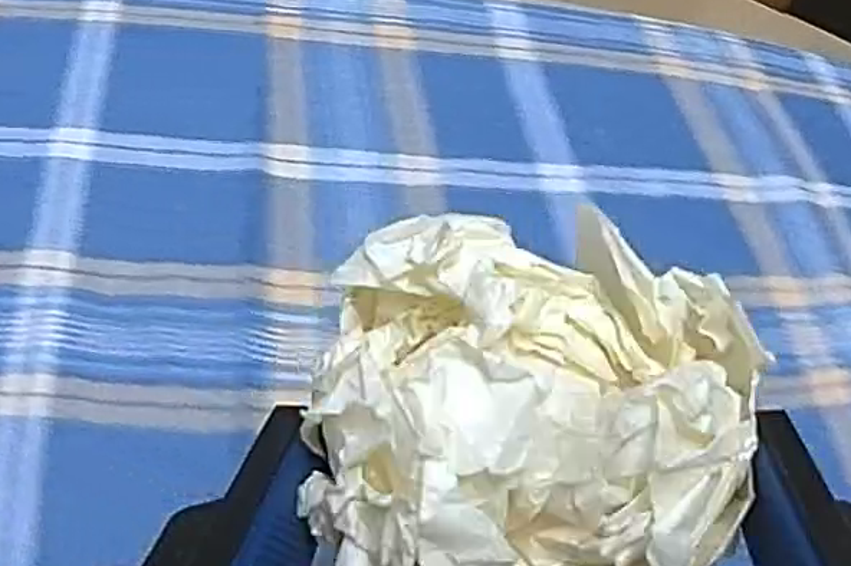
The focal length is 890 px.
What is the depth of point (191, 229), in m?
0.23
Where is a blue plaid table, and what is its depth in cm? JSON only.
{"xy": [51, 141], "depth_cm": 23.0}
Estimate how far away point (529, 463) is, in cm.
9.5
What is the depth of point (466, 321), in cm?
10.9
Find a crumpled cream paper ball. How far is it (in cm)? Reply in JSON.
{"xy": [539, 428], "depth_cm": 9.6}
